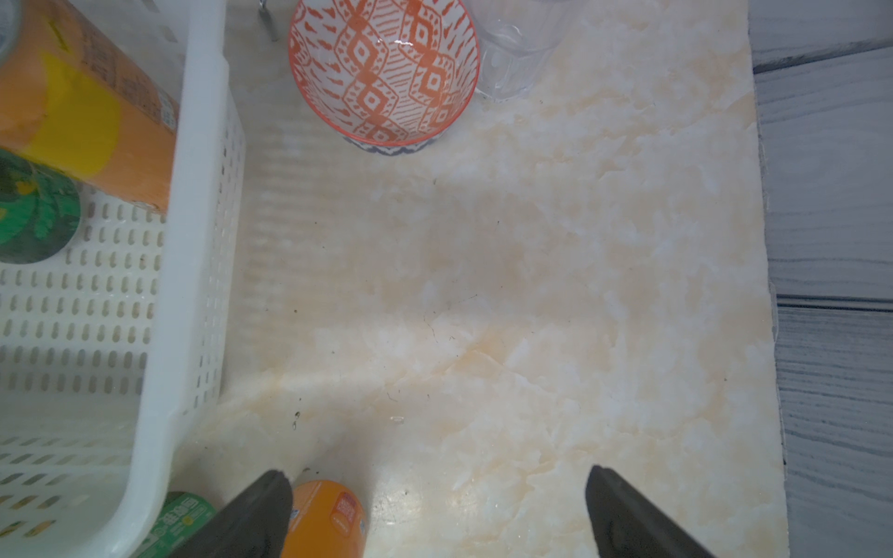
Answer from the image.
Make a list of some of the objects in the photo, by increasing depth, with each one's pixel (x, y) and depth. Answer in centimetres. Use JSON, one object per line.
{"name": "orange can", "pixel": [328, 520], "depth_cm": 17.9}
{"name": "clear glass cup", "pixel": [517, 38], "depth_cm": 19.6}
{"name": "orange patterned bowl", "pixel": [389, 76], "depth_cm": 23.5}

